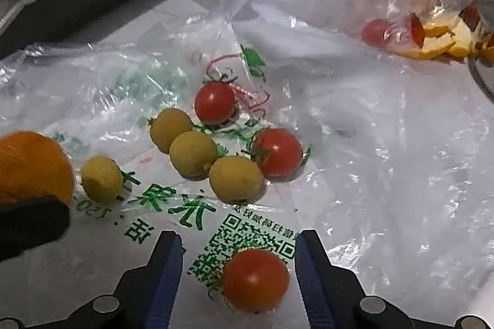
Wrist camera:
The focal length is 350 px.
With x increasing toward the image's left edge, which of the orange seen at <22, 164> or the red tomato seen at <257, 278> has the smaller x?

the red tomato

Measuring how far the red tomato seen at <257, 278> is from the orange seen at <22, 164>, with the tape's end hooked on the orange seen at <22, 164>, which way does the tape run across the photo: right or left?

right

